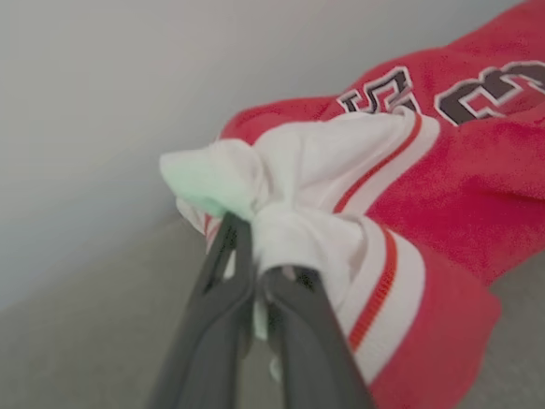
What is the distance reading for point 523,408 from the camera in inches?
8.58

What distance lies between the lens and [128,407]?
0.259m

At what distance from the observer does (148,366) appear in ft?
0.884

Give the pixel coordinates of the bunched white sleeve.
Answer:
[316,176]

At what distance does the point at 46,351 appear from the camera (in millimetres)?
293

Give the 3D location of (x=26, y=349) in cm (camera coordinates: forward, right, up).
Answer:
(29.9, -15.5, -9.1)

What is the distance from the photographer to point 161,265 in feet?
1.043

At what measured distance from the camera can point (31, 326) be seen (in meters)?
0.311

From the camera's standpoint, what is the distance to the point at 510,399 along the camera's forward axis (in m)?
0.221

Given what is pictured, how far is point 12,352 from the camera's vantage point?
300 millimetres
